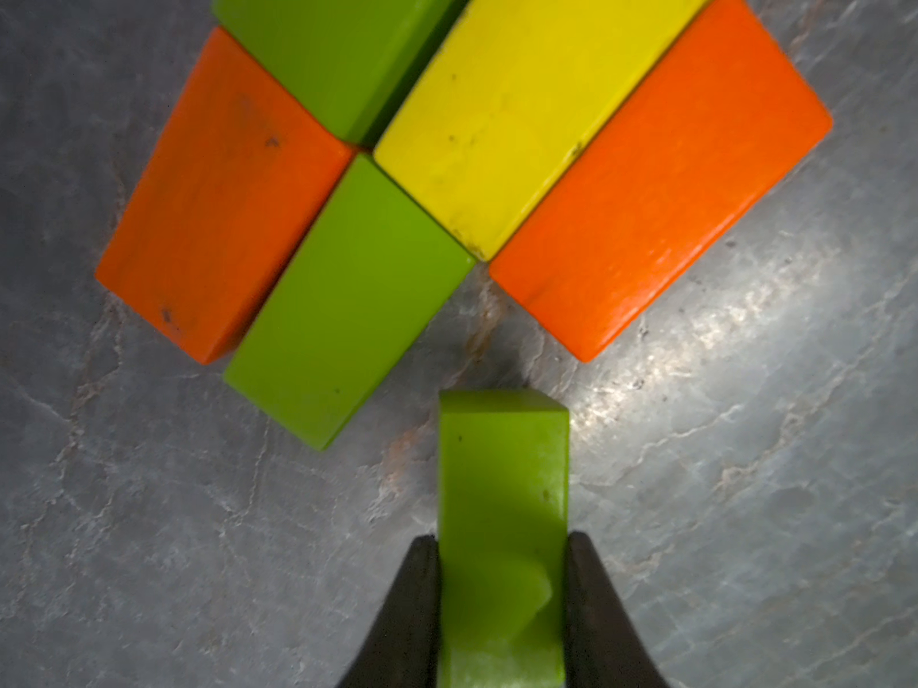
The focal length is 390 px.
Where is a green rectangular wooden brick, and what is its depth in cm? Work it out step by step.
Pixel: (375, 270)
Opposite edges: (290, 263), (404, 352)
Size in pixels = √((404 - 290)² + (352 - 263)²) = 145 px
Real size ≈ 2.9 cm
Distance from the camera = focal length · real size / size in pixels = 390 · 2.9 / 145 = 7.8 cm
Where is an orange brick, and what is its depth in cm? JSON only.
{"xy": [245, 168], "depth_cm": 7.4}
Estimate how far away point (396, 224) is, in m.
0.08
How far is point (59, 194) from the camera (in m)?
0.11
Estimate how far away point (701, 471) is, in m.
0.12
